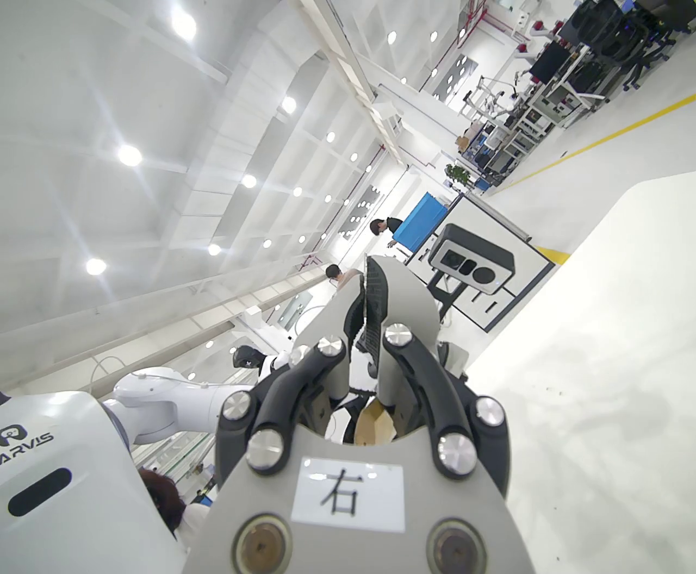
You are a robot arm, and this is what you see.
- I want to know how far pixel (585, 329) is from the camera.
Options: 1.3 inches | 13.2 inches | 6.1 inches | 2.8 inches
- 13.2 inches
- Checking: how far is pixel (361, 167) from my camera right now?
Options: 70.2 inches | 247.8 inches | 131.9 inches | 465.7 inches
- 247.8 inches
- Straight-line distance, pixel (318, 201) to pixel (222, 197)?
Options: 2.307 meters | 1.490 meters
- 2.307 meters
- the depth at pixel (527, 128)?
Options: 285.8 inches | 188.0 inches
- 188.0 inches
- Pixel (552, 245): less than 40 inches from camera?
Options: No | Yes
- No
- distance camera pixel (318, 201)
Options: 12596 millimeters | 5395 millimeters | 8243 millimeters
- 5395 millimeters
